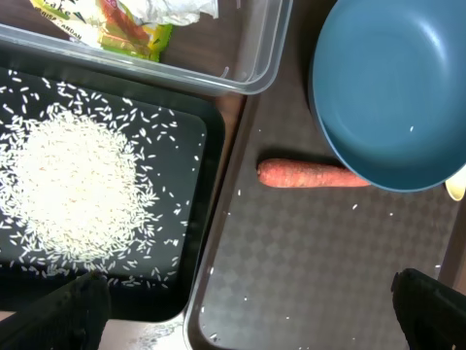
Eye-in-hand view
1. What two moves in the plane perpendicular to the gripper's axis would put the TCP in line with the black tray at (4, 290)?
A) 0.198 meters to the left, 0.123 meters down
B) 0.198 meters to the right, 0.123 meters down
C) 0.198 meters to the right, 0.123 meters up
D) 0.198 meters to the left, 0.123 meters up
A) 0.198 meters to the left, 0.123 meters down
2. fingertips to the carrot under 0.085 meters?
A) Yes
B) No
B) No
3. how far do the fingers have to go forward to get to the black tray at (4, 290)
A) 0.072 meters
B) 0.116 meters
B) 0.116 meters
